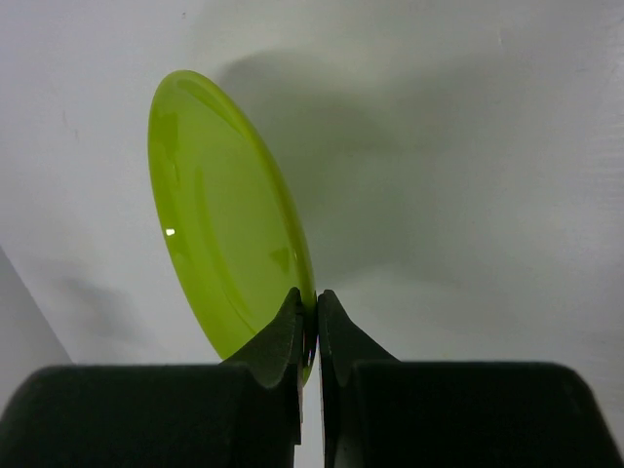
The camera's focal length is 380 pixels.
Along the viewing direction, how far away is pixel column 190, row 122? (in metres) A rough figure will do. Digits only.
0.18
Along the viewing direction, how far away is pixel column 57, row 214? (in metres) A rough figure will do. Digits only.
0.41
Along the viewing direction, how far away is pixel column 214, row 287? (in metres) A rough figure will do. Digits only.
0.22
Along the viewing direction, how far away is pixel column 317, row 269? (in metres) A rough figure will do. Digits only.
0.25
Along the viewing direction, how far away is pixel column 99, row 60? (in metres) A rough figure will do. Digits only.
0.27
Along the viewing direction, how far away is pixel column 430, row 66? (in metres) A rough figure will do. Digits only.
0.16
